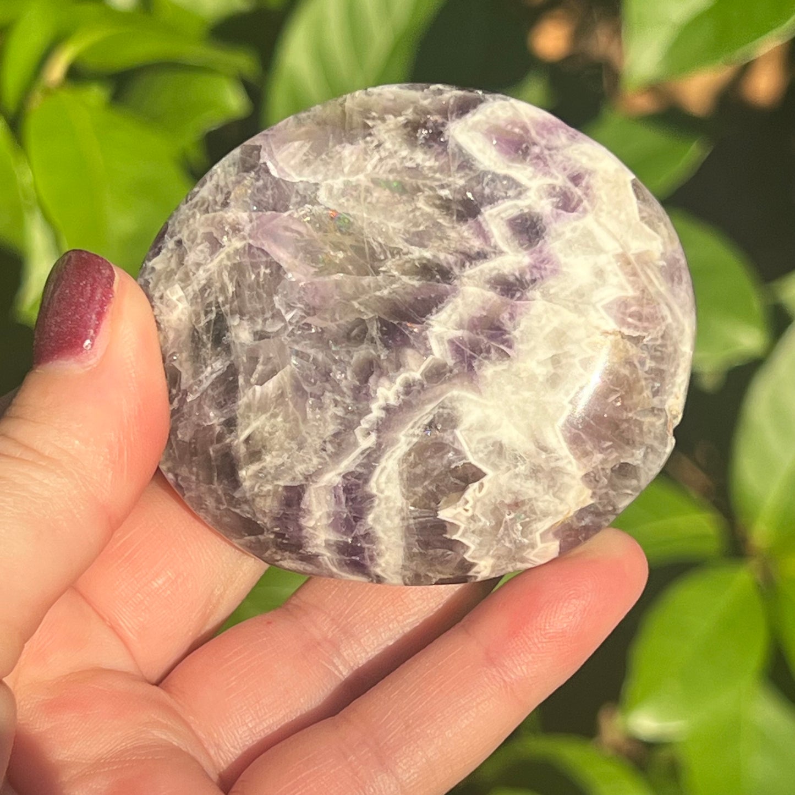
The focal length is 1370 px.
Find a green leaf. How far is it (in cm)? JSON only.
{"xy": [148, 46], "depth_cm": 24.1}
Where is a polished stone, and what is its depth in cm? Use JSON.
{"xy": [419, 339], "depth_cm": 20.9}
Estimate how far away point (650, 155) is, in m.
0.272
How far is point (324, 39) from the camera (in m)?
0.261
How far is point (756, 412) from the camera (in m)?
0.259
